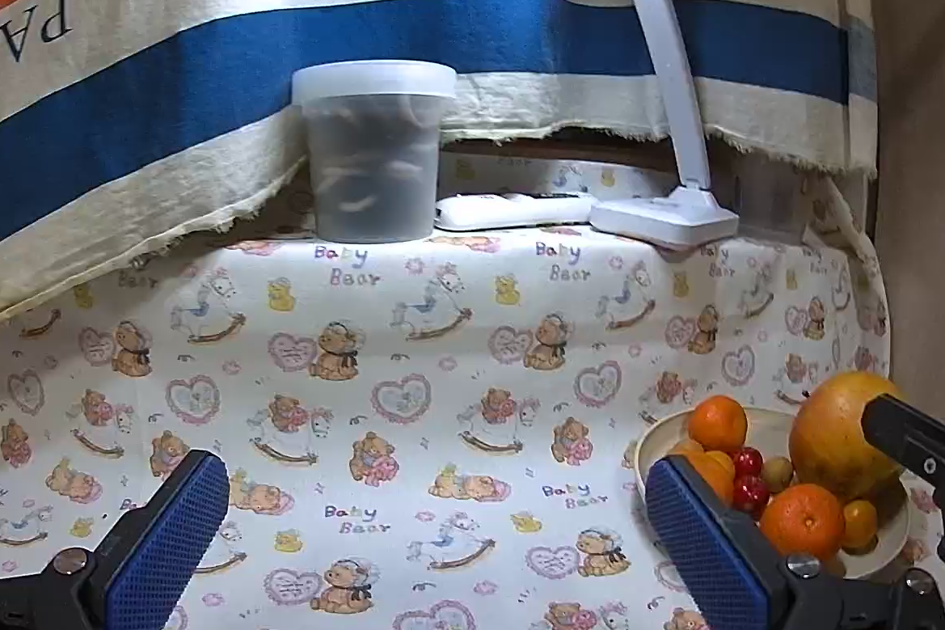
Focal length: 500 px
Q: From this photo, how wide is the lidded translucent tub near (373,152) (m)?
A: 0.080 m
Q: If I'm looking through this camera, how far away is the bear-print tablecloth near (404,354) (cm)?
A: 29.4 cm
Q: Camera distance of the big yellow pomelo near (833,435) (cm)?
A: 20.6 cm
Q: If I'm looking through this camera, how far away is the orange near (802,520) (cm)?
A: 17.8 cm
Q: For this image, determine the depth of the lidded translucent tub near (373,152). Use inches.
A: 10.8 in
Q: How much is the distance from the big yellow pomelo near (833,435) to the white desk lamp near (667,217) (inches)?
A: 7.0 in
